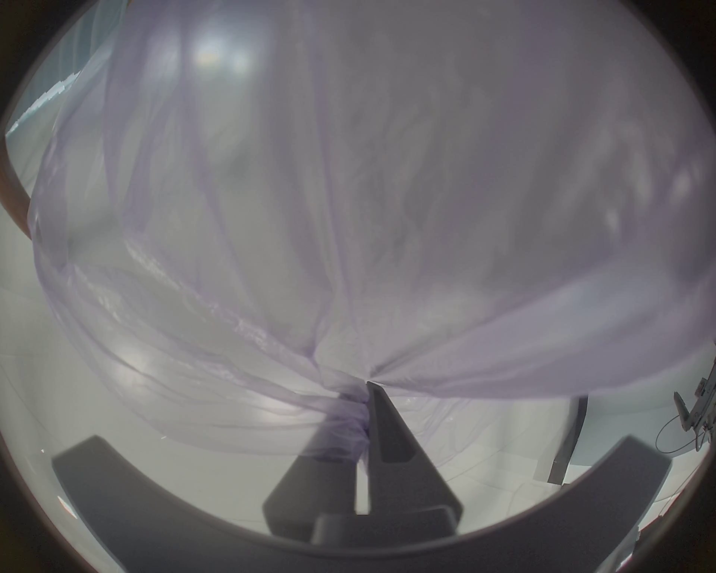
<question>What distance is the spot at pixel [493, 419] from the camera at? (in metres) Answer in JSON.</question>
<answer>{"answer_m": 0.279}</answer>
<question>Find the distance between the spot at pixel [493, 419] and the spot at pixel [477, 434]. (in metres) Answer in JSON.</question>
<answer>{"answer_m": 0.053}</answer>
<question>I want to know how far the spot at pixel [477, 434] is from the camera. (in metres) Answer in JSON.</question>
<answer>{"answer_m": 0.257}</answer>
